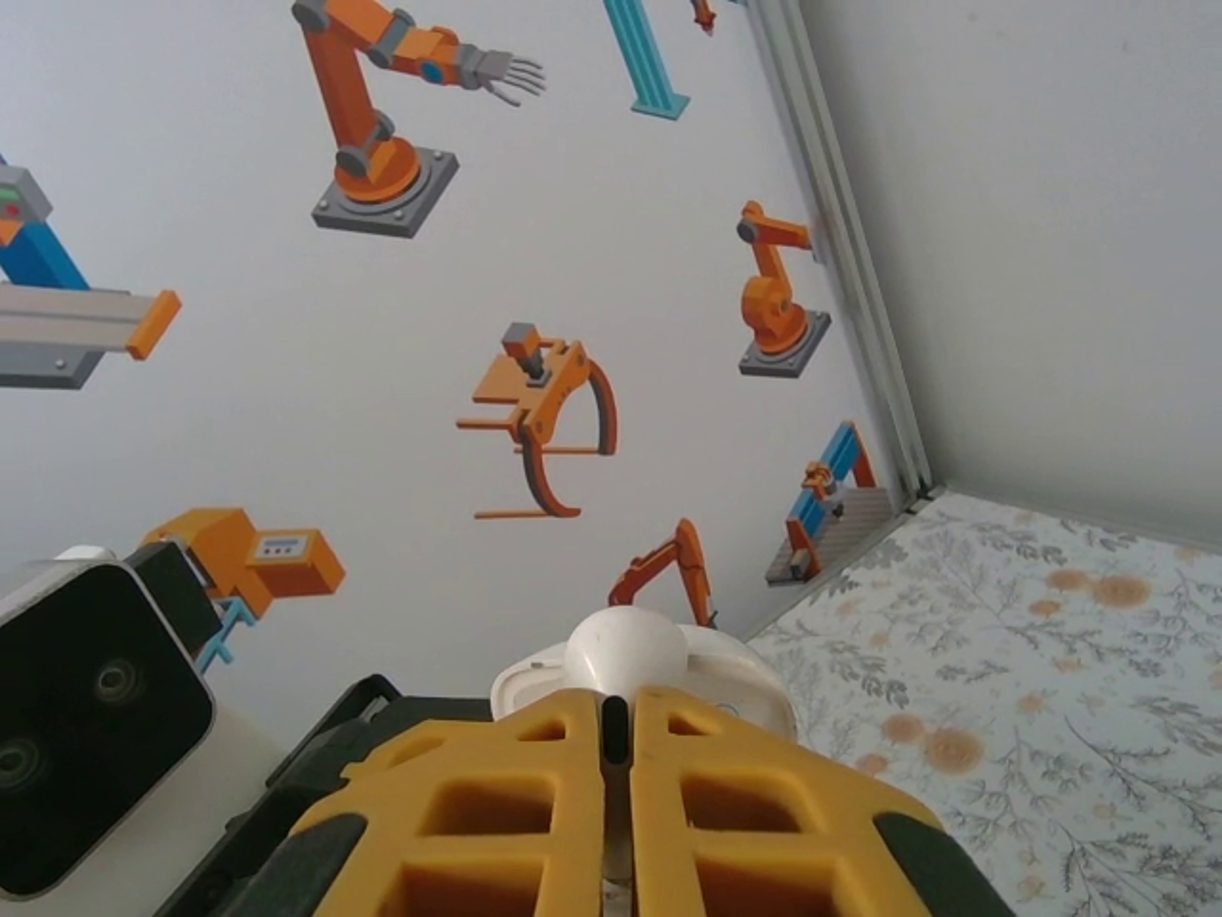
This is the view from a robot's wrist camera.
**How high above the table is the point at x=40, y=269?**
About 0.54 m

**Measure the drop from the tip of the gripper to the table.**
About 0.39 m

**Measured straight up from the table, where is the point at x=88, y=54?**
About 0.65 m

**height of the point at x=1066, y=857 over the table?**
About 0.00 m

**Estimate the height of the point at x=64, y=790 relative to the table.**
About 0.39 m

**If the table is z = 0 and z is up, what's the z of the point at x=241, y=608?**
About 0.26 m

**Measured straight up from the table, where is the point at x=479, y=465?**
About 0.26 m

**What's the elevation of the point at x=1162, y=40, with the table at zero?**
About 0.38 m

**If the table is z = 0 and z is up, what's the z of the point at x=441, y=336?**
About 0.38 m

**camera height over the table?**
About 0.45 m

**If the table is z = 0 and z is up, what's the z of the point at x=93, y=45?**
About 0.66 m

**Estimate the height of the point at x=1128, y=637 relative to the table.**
About 0.00 m

